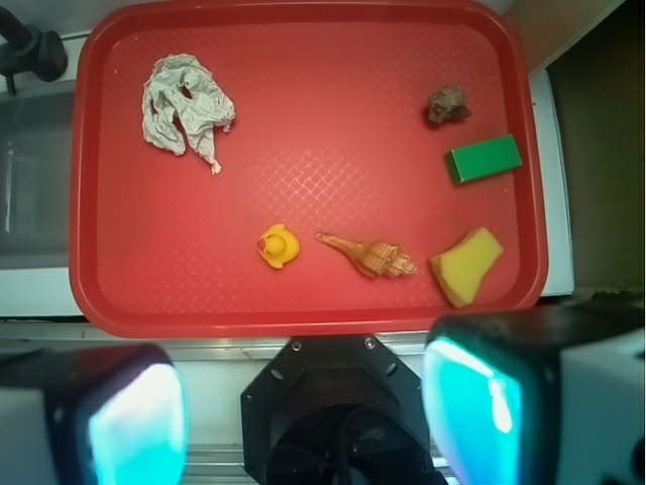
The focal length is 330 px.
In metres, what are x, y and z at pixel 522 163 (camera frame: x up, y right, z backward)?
(0.075, 0.193, -0.288)

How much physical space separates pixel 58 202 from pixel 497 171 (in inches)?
15.67

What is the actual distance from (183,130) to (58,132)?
0.129m

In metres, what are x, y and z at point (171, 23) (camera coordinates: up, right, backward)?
(0.209, -0.127, -0.296)

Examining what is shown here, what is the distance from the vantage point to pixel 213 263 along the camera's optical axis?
28.6cm

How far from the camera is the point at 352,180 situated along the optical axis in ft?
0.963

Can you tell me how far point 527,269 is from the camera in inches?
11.21

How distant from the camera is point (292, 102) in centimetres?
29.7

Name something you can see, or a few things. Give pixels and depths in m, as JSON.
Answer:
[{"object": "brown rock", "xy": [447, 104], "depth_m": 0.271}, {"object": "rubber duck", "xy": [277, 246], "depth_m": 0.276}, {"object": "seashell", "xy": [371, 254], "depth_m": 0.271}, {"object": "red tray", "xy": [303, 312], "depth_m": 0.284}, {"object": "yellow sponge", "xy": [467, 266], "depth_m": 0.274}, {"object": "green block", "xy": [482, 160], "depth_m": 0.284}]

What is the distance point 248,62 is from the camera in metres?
0.299

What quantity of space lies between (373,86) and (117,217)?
25.8cm

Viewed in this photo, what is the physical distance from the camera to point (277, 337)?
28.3cm

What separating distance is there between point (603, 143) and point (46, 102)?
20.20 inches

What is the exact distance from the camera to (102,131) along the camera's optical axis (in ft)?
0.956

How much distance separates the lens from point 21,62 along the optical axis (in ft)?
0.883
